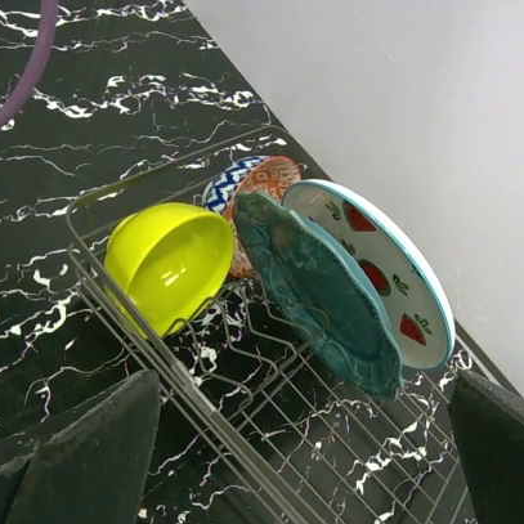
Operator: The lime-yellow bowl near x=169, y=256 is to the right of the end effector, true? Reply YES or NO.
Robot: NO.
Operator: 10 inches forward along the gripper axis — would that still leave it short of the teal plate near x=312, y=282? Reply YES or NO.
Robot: NO.
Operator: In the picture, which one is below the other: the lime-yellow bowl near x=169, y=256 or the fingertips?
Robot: The fingertips.
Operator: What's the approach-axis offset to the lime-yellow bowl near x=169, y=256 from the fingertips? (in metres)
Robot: 0.217 metres.
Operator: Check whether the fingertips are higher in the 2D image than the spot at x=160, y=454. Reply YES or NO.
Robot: YES.
